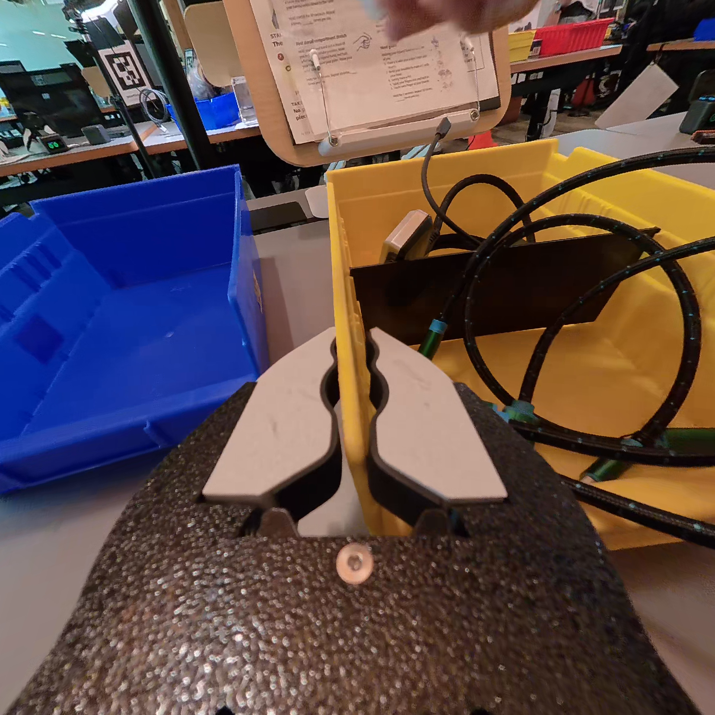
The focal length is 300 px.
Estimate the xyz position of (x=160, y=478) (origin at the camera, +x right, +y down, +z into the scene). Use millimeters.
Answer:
(-43, 27, 66)

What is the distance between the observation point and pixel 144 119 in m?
1.952

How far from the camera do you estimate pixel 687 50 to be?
2165mm

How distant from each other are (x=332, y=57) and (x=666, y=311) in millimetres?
416

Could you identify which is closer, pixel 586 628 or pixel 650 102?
pixel 586 628

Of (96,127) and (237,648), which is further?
(96,127)

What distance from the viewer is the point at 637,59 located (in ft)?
8.092

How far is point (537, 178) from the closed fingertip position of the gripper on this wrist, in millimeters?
273

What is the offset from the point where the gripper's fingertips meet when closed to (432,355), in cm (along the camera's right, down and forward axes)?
(4.8, 1.0, 4.6)

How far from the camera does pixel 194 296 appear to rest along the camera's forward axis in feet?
1.115

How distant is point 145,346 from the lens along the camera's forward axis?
0.934 feet

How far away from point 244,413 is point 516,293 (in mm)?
199

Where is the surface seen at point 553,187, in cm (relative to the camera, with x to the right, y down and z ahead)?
(10.8, -9.3, 16.4)

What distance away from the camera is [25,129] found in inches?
54.61

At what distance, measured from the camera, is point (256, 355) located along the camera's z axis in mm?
168

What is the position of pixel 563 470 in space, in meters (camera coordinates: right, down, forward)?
(0.112, 0.062, 0.164)

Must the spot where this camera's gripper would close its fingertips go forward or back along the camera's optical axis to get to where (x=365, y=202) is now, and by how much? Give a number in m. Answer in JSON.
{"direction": "forward", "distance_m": 0.145}

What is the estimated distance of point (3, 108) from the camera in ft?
6.269

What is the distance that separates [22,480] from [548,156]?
1.478 ft

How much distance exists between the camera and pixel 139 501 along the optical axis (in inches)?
2.41

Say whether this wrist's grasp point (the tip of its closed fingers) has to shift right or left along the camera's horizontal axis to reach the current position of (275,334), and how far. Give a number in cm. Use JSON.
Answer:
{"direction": "left", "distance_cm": 7.7}

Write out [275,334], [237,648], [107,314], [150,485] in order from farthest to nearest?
[107,314] → [275,334] → [150,485] → [237,648]

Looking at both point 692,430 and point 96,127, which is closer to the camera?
point 692,430

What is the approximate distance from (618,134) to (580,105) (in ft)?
16.851

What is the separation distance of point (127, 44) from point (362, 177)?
257.0 cm

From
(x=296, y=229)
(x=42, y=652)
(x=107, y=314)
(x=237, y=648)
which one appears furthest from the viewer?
(x=296, y=229)

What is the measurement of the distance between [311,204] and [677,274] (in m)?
0.479
